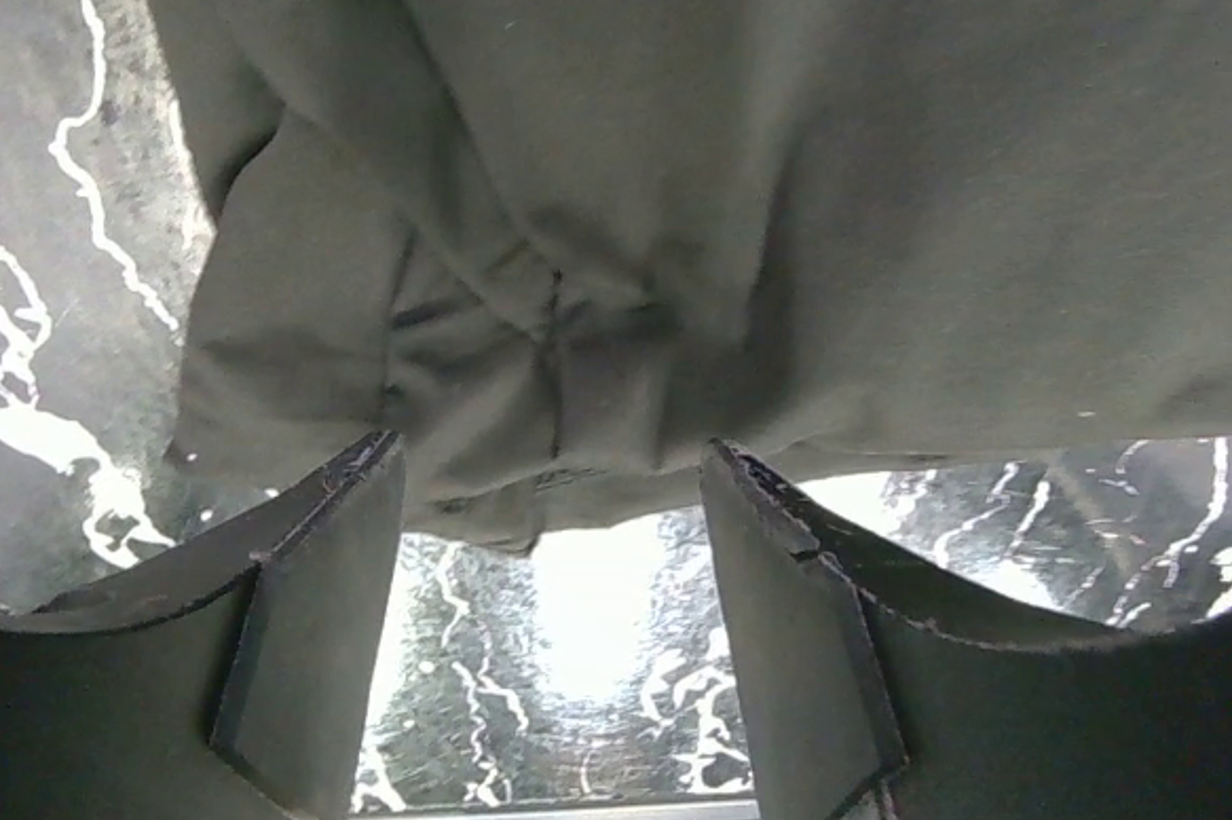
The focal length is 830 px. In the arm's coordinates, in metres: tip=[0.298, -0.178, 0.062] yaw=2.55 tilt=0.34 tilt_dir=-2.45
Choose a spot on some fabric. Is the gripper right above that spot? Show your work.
Fabric: pixel (818, 153)
Where the gripper would land: (542, 372)
Error right in the picture: about 0.042 m
Error up in the picture: about 0.054 m
Picture right, in the arm's axes = (cos(yaw), sin(yaw)) = (cos(2.55), sin(2.55)) = (-0.830, 0.558)
Picture up, in the arm's axes = (-sin(yaw), cos(yaw)) = (-0.558, -0.830)
Move = error right * picture right + error up * picture up = 0.042 * (-0.830, 0.558) + 0.054 * (-0.558, -0.830) = (-0.065, -0.021) m
Goal = tip + move = (0.298, -0.178) + (-0.065, -0.021) = (0.233, -0.199) m
Length of the move = sqrt((-0.065)^2 + (-0.021)^2) = 0.068 m
Lined up (within 0.02 m)? 0.068 >= 0.02, so no
